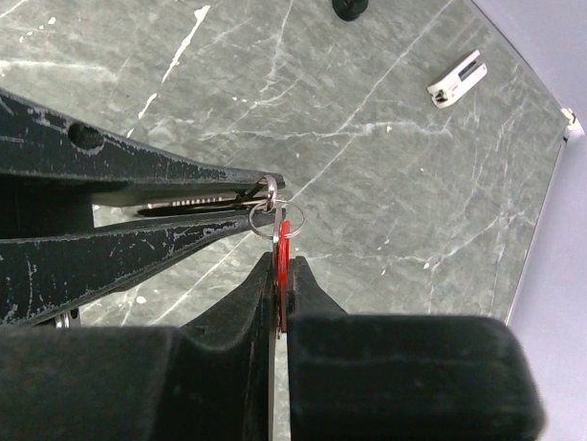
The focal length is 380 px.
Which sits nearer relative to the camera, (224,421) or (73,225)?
(224,421)

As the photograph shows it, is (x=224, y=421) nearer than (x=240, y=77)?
Yes

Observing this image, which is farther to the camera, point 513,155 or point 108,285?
point 513,155

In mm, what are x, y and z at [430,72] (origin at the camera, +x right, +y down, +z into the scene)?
(195, -211, 525)

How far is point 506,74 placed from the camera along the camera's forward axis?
0.597 metres

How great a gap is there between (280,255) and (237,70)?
336 mm

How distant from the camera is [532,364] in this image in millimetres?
583

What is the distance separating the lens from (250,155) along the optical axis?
0.412 meters

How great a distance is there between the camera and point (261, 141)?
417 millimetres

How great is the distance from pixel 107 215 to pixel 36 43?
0.161 metres

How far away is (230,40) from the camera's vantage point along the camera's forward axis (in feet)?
1.319

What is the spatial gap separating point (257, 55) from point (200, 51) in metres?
0.063

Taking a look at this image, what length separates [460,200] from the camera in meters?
0.550

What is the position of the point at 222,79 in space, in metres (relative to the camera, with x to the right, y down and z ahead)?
(-0.076, -0.149, 0.398)

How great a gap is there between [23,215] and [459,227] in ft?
1.786

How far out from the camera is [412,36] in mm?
511

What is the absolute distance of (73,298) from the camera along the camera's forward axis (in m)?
0.093
